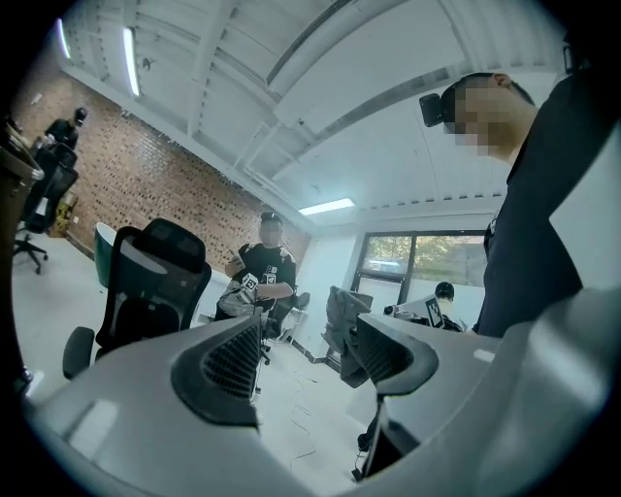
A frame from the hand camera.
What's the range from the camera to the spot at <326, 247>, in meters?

3.363

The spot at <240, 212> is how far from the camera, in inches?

106.2

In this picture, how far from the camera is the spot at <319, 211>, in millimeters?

2556

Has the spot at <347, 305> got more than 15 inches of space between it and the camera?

no

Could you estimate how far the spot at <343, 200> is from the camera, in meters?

2.015

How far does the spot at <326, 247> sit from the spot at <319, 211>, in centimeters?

105.1

